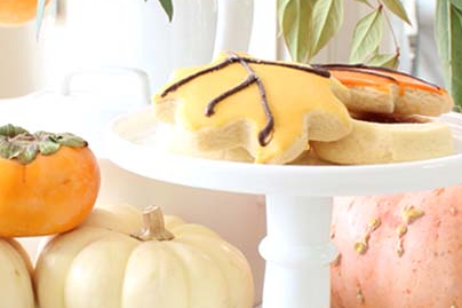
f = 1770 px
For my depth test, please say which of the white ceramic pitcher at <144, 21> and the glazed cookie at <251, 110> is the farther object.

The more distant is the white ceramic pitcher.

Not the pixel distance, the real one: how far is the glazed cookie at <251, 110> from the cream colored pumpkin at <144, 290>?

Estimated: 16.3 cm.

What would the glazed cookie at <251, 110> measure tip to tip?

I'd guess 8.9 cm.

